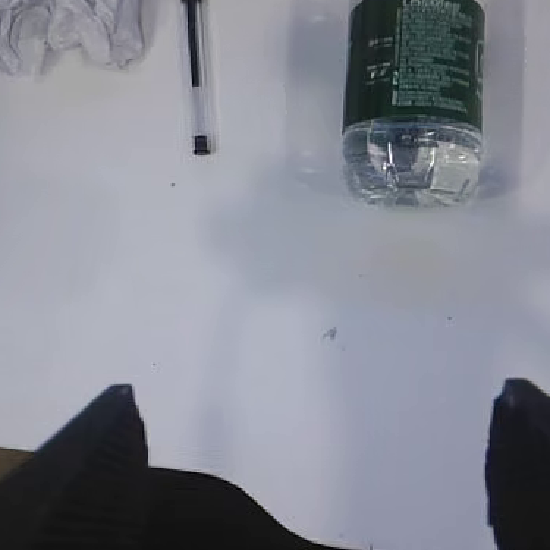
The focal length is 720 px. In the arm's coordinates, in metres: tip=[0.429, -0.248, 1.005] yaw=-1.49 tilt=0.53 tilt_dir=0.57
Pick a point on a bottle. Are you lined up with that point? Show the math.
Bottle: at (417, 66)
Spot straight below the gripper: (426, 321)
Offset right in the image: about 0.001 m
Offset up in the image: about 0.105 m
Image right, in the arm's axes = (cos(yaw), sin(yaw)) = (cos(-1.49), sin(-1.49)) = (0.081, -0.997)
Image up, in the arm's axes = (-sin(yaw), cos(yaw)) = (0.997, 0.081)
Move = offset right * image right + offset up * image up = 0.001 * (0.081, -0.997) + 0.105 * (0.997, 0.081) = (0.105, 0.008) m
New position = tip + move = (0.429, -0.248) + (0.105, 0.008) = (0.534, -0.240) m
Distance to move = sqrt(0.105^2 + 0.008^2) = 0.105 m
Lined up (within 0.02 m)? 0.105 >= 0.02, so no
